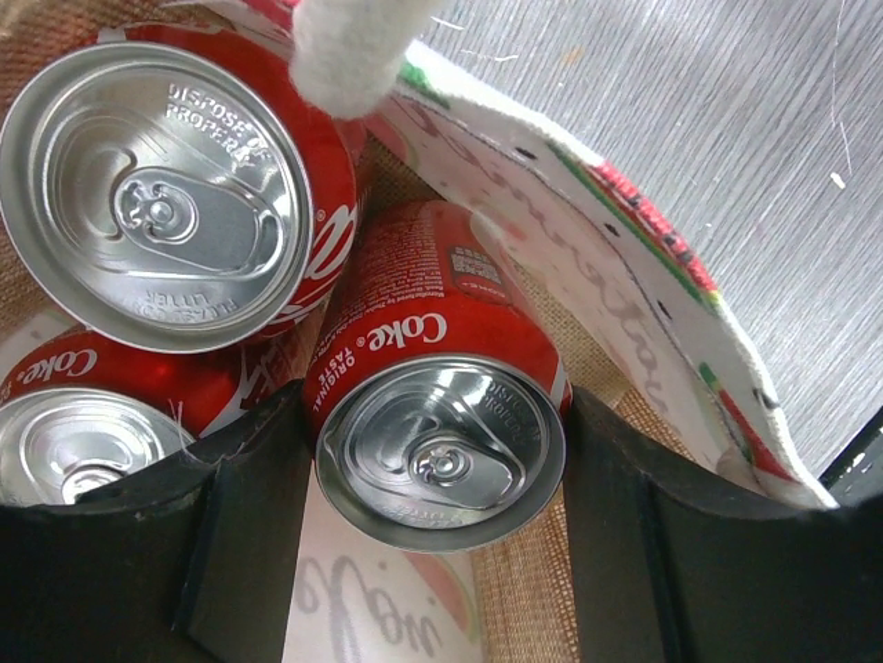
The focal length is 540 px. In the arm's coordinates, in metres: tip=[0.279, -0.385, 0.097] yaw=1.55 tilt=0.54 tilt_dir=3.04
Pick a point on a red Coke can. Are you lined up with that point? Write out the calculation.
Red Coke can: pixel (442, 456)
Spot straight below the gripper: (433, 395)
Error right in the picture ≈ 0.001 m
Error up in the picture ≈ 0.006 m, ignoring height (the point only appears below the landing spot because of the viewpoint)
Picture right, in the arm's axes = (cos(yaw), sin(yaw)) = (cos(1.55), sin(1.55)) = (0.021, 1.000)
Picture up, in the arm's axes = (-sin(yaw), cos(yaw)) = (-1.000, 0.021)
Move = error right × picture right + error up × picture up = 0.001 × (0.021, 1.000) + 0.006 × (-1.000, 0.021) = (-0.006, 0.001) m
Goal = tip + move = (0.279, -0.385) + (-0.006, 0.001) = (0.273, -0.384) m
Length of the move = √((-0.006)² + 0.001²) = 0.006 m
Lined up (within 0.02 m)? 0.006 < 0.02, so yes
